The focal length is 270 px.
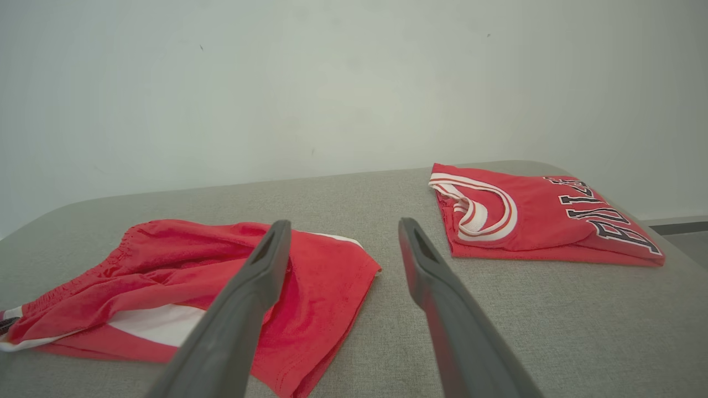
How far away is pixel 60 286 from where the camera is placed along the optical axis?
27.1 cm

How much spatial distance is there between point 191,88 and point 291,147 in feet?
0.810

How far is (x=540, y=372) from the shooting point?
19.4 cm

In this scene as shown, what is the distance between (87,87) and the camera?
1.910 ft

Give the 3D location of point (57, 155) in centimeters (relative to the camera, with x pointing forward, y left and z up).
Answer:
(66.8, 78.4, 17.0)

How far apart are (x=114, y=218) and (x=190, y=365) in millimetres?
527

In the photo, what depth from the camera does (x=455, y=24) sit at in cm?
50.8

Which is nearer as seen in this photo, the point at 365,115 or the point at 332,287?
the point at 332,287

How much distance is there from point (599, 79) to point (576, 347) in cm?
62.2

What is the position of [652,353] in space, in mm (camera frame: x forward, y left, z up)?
(194, -230, -104)

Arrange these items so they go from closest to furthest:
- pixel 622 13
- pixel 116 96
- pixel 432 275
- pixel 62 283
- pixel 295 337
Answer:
pixel 432 275, pixel 295 337, pixel 62 283, pixel 622 13, pixel 116 96

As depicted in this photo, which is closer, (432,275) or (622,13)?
(432,275)

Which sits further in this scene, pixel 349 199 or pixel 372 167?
pixel 372 167

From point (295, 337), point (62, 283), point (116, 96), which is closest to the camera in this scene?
point (295, 337)

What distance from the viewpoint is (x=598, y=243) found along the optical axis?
0.883ft

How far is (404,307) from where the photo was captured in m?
0.245

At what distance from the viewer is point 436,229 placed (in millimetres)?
327

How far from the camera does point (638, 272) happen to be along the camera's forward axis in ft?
0.837

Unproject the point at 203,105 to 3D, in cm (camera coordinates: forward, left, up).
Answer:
(59.9, 34.3, 25.9)

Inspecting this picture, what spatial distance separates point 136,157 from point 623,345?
935 mm

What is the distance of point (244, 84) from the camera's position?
0.576 meters

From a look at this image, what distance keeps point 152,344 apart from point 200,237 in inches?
4.73

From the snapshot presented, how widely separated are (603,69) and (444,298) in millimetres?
749
